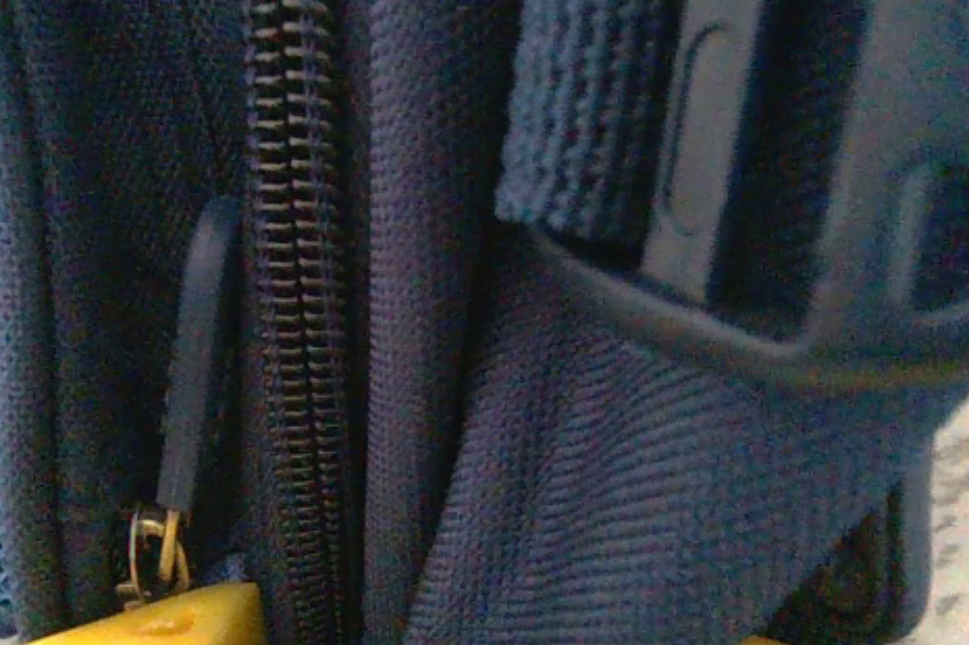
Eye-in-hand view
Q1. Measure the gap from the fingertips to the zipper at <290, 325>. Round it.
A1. Estimated at 0.04 m.

